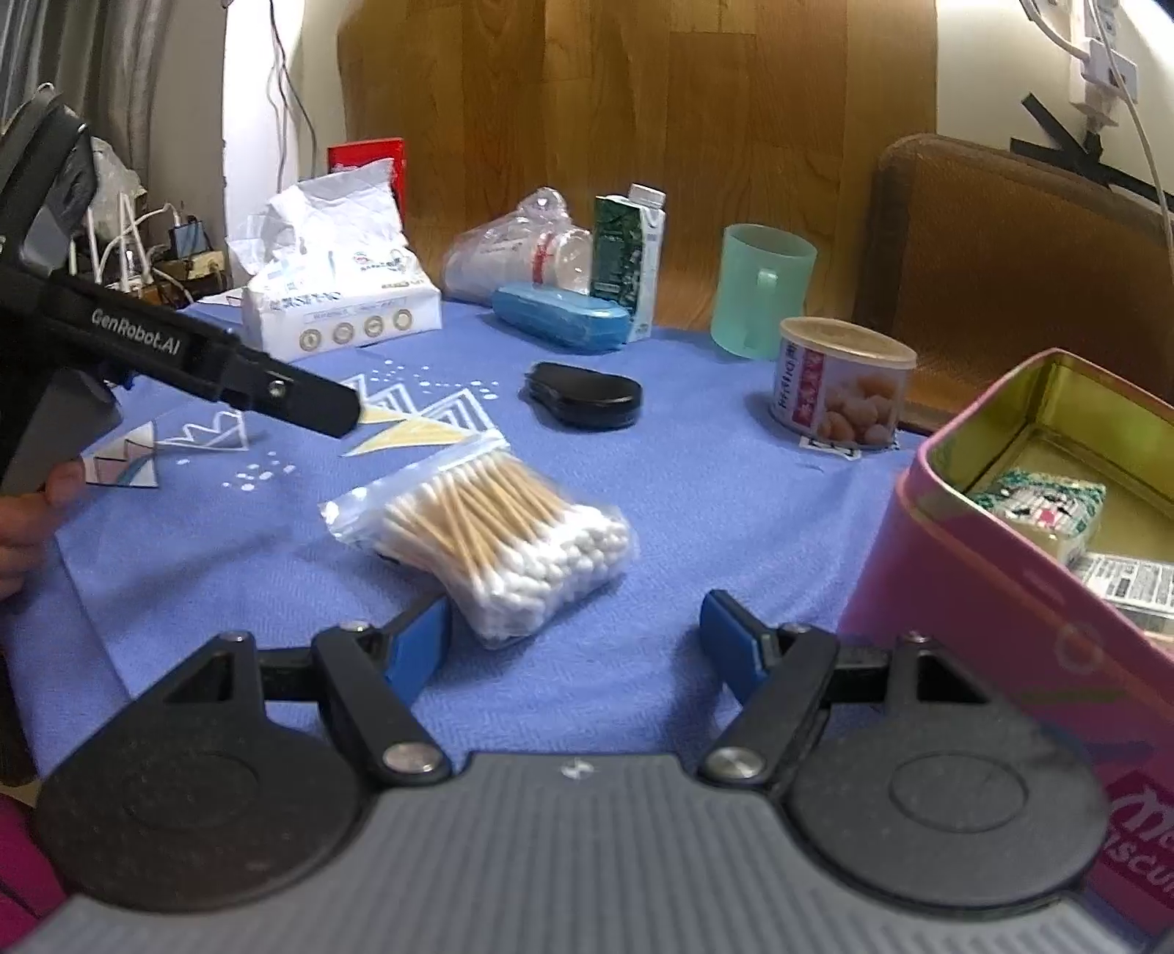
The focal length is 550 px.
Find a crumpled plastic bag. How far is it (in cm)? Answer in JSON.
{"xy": [513, 249], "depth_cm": 50.3}
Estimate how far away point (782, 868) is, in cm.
3.9
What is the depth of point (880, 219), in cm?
39.5
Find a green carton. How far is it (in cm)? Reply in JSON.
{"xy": [624, 257], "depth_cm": 41.2}
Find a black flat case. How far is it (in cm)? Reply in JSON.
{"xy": [582, 396], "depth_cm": 27.8}
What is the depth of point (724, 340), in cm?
44.3
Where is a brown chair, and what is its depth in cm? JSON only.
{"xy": [1012, 249], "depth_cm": 32.5}
